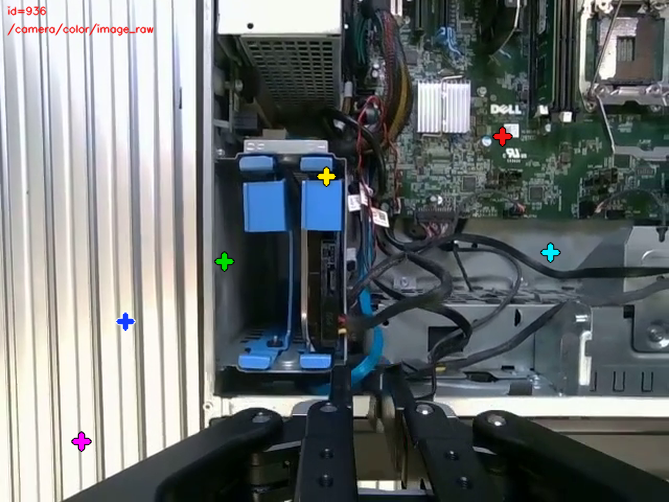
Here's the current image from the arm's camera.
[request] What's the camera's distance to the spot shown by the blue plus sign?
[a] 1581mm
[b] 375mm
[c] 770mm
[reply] [b] 375mm
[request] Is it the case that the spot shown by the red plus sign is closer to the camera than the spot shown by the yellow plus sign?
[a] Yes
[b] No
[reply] [b] No
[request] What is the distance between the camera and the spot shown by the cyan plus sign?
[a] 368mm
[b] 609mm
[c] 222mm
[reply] [a] 368mm
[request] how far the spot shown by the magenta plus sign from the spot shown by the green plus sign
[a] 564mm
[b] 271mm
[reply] [b] 271mm
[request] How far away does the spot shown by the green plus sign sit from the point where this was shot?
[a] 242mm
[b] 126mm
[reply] [a] 242mm
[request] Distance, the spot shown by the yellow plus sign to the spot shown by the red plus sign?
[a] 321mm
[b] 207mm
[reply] [b] 207mm
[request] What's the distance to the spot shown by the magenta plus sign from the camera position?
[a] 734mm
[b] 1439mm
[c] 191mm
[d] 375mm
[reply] [d] 375mm
